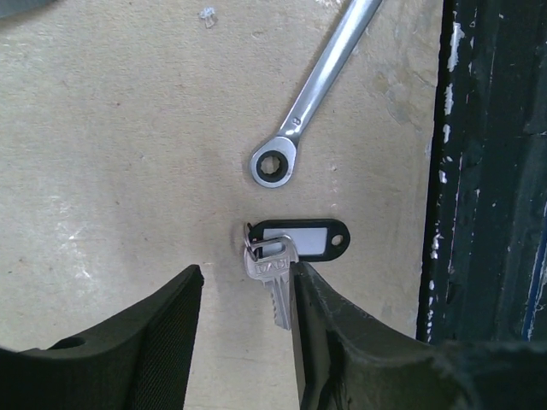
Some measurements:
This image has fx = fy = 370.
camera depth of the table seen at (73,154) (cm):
14.4
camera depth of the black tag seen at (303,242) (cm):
17.2
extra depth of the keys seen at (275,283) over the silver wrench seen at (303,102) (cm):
2.9
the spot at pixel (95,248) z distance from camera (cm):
15.7
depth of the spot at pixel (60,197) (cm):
14.9
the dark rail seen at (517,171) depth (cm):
17.6
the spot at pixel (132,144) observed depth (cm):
14.7
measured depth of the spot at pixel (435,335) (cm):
20.1
